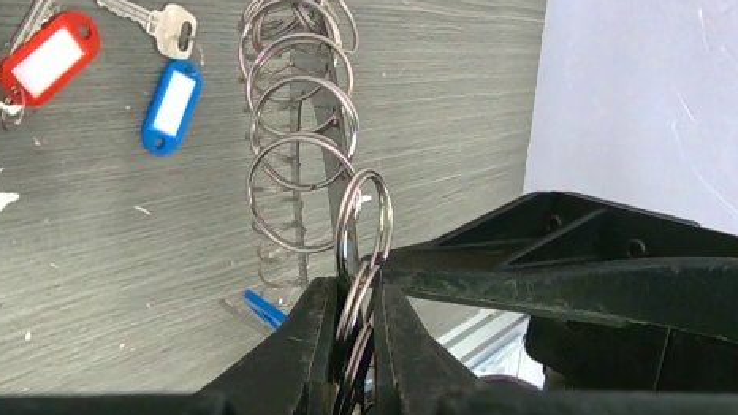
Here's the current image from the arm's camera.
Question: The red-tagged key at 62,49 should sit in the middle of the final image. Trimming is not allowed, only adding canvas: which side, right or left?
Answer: Left.

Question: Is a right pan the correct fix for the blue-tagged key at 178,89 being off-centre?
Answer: No.

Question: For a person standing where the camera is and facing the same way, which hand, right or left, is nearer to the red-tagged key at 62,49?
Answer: Left.

